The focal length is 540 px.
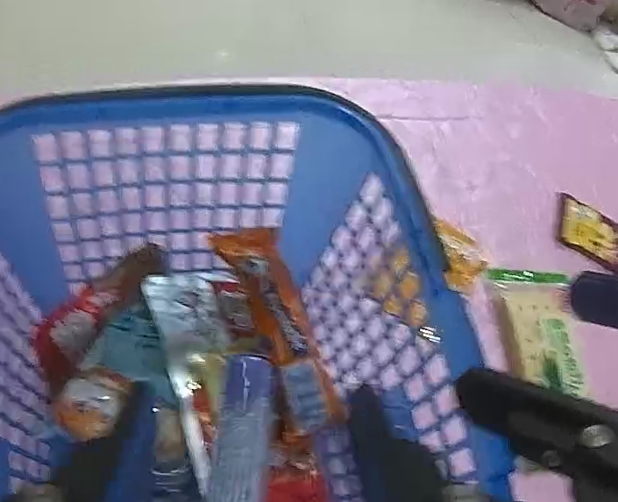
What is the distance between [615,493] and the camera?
0.087 meters

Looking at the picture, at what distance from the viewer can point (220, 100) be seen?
0.642 feet

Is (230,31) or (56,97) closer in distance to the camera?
(56,97)

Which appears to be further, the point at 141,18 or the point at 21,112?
the point at 141,18

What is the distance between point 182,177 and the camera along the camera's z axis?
220 millimetres

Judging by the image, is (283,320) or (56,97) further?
(283,320)

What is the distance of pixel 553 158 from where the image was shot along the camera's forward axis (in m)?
0.424

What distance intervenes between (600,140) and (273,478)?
17.43 inches

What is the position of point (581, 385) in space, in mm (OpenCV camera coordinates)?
(166, 80, 288)

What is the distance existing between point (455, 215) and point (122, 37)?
0.949m

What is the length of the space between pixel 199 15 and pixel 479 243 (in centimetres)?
101.4

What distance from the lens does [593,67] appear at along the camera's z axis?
1.441m

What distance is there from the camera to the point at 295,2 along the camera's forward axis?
4.062 ft

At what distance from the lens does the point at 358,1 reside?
1303 mm

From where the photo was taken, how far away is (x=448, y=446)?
16.0 cm

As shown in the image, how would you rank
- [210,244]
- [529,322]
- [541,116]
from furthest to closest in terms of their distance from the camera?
[541,116]
[529,322]
[210,244]

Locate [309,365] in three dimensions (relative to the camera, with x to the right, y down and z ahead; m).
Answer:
(0.000, 0.048, 0.220)

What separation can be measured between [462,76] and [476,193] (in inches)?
37.52

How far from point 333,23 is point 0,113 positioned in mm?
1173

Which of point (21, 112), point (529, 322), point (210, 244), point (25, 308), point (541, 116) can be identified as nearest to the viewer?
point (21, 112)

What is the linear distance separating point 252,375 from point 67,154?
0.377 feet

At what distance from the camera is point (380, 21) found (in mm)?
1271

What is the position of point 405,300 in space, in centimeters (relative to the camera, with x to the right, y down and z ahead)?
(3.4, 1.8, 18.9)
